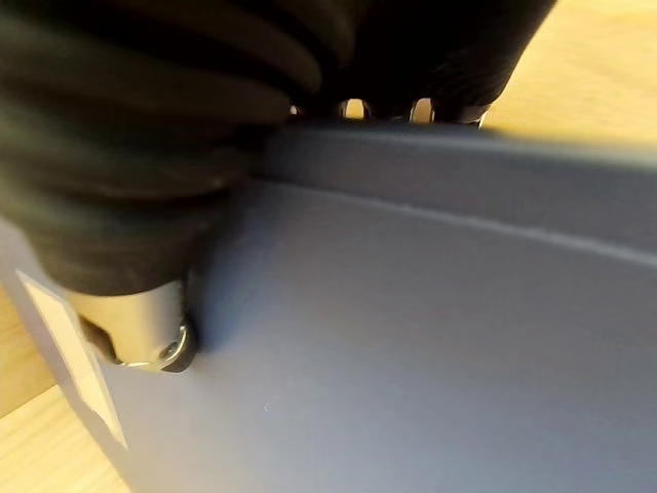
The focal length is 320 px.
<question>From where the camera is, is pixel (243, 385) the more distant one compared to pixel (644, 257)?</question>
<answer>Yes</answer>
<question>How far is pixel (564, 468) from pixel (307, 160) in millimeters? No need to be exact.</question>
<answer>78</answer>
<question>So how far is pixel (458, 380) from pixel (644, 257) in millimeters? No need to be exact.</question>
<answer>38</answer>
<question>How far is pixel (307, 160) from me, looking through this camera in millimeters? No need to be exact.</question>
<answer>64</answer>
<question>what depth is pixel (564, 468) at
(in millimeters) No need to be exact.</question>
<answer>62</answer>
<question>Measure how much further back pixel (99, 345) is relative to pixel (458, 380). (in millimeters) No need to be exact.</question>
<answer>29</answer>
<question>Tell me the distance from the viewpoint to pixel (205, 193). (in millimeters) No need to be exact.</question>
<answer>66</answer>
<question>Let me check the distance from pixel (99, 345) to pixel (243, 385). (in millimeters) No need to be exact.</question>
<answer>47</answer>
